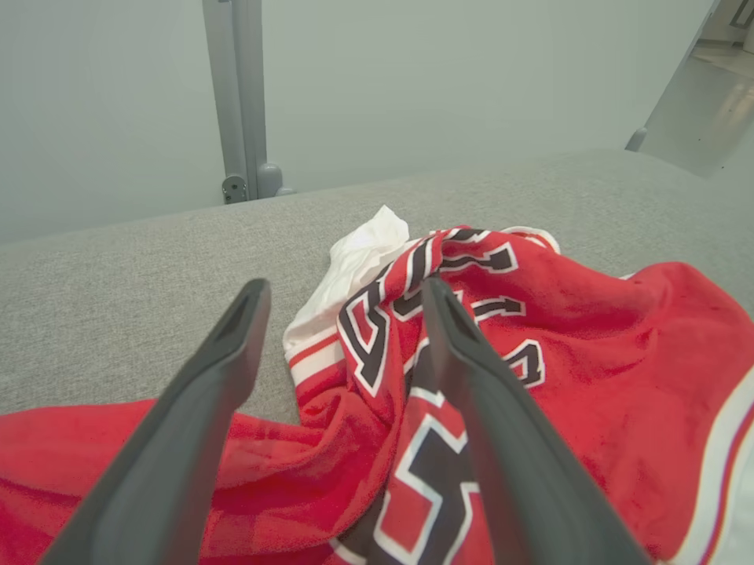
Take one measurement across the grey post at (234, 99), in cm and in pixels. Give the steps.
Physical size ~ 6.9 cm
Edges: (215, 101), (264, 96)
Size in pixels = sqrt((264 - 215)**2 + (101 - 96)**2) = 49 px
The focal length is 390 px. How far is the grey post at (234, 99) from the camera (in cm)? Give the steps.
Depth = focal length * physical size / size in pixels = 390 * 6.9 / 49 = 54.9 cm
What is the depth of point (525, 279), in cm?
15.8
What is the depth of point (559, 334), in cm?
17.4
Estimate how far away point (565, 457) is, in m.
0.060
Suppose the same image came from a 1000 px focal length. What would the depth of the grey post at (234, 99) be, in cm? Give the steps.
Depth = focal length * physical size / size in pixels = 1000 * 6.9 / 49 = 140.8 cm
